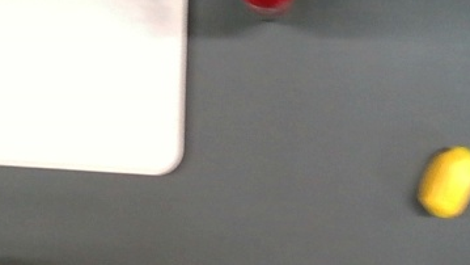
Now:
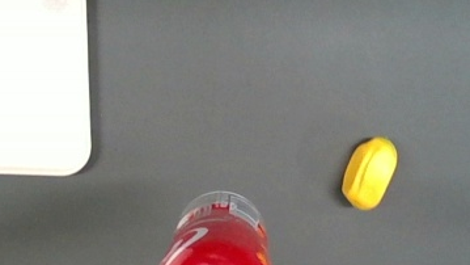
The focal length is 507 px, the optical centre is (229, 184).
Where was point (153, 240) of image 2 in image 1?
[234, 242]
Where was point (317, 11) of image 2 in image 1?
[401, 23]
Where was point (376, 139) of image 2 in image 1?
[458, 149]
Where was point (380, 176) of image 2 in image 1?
[461, 185]
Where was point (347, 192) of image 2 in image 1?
[425, 200]
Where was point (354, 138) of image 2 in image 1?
[435, 147]
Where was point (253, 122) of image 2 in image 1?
[335, 130]
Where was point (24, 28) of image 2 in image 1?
[127, 38]
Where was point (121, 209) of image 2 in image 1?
[204, 210]
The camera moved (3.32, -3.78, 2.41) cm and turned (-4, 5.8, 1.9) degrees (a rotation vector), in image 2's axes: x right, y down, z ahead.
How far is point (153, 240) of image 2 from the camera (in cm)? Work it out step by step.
Match in image 1: (234, 242)
Lens distortion: small
Without the rotation = (234, 242) rotated by (4, -5.8, -1.9) degrees = (184, 207)
Disparity in y = 207 - 240 = -33 px
Pixels from centre = 207 - 184 = 23 px
Depth = (focal length * move down - pixels from centre * move ahead) / disparity = (507 * (-3.78) - 23 * 2.41) / (-33) = (-1916.46 - 55.43) / (-33) = -1971.89 / (-33) = 59.8 cm
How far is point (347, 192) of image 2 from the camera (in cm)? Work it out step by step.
Match in image 1: (425, 200)
Lens distortion: small
Without the rotation = (425, 200) rotated by (4, -5.8, -1.9) degrees = (368, 159)
Disparity in y = 159 - 192 = -33 px
Pixels from centre = 159 - 184 = -25 px
Depth = (focal length * move down - pixels from centre * move ahead) / disparity = (507 * (-3.78) - (-25) * 2.41) / (-33) = (-1916.46 - (-60.25)) / (-33) = -1856.21 / (-33) = 56.2 cm
